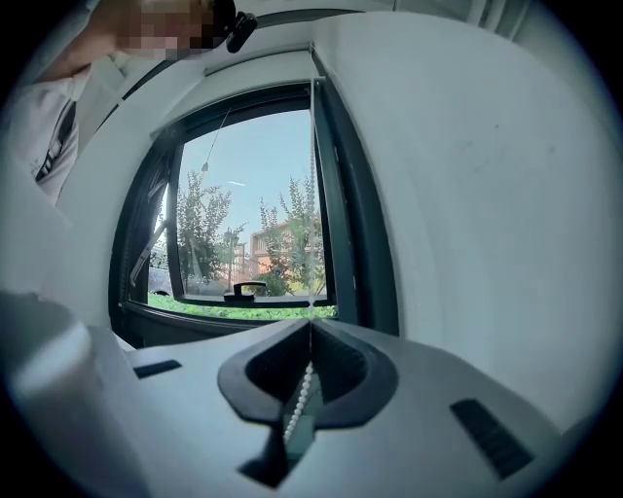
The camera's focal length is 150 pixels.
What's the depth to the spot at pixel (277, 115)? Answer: 47.4 cm
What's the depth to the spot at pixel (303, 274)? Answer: 47.3 cm
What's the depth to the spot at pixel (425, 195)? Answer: 11.3 cm
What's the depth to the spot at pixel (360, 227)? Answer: 22.1 cm
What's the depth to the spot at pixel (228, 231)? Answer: 48.3 cm
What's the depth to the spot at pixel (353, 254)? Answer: 23.7 cm
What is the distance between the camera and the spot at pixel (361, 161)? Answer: 23.6 cm
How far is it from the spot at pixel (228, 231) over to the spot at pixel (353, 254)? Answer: 44.9 cm
